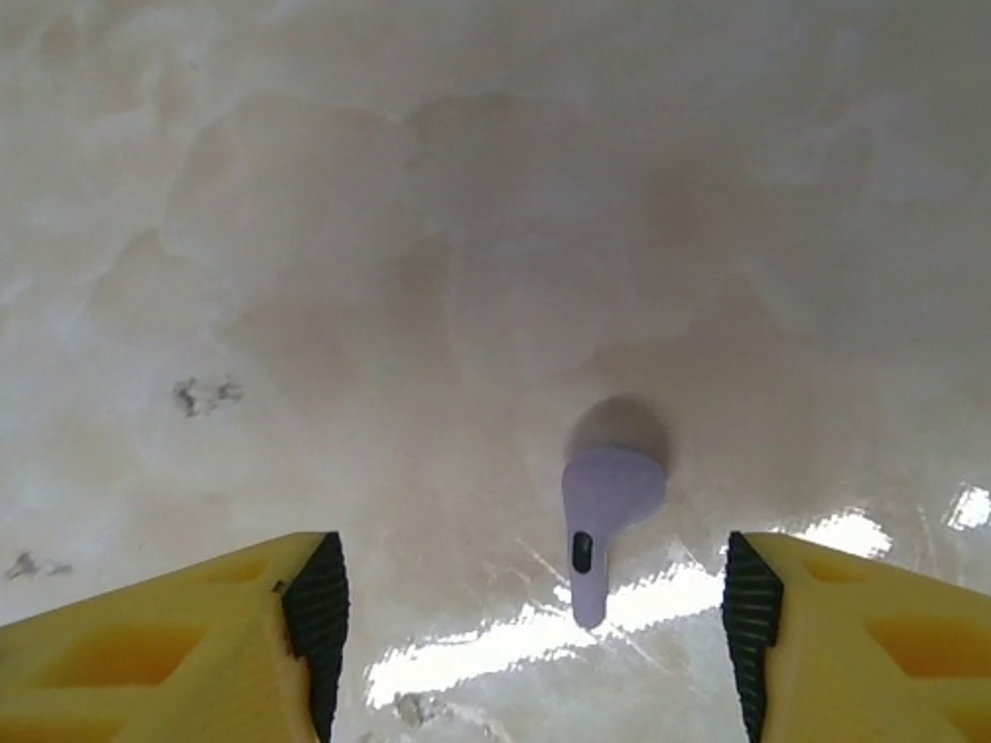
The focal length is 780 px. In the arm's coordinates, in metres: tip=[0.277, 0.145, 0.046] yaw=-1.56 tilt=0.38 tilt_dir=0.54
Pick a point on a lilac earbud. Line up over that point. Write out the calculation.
Lilac earbud: pixel (605, 513)
Going straight down, the gripper lands at: (574, 472)
Gap right in the picture ≈ 0.006 m
Gap up in the picture ≈ -0.005 m
Picture right, in the arm's axes = (cos(yaw), sin(yaw)) = (cos(-1.56), sin(-1.56)) = (0.011, -1.000)
Picture up, in the arm's axes = (-sin(yaw), cos(yaw)) = (1.000, 0.011)
Move = gap right × picture right + gap up × picture up = 0.006 × (0.011, -1.000) + (-0.005) × (1.000, 0.011) = (-0.005, -0.006) m
Goal = tip + move = (0.277, 0.145) + (-0.005, -0.006) = (0.272, 0.139) m
Distance to move = √((-0.005)² + (-0.006)²) = 0.008 m
Already lined up (within 0.02 m)? 0.008 < 0.02, so yes
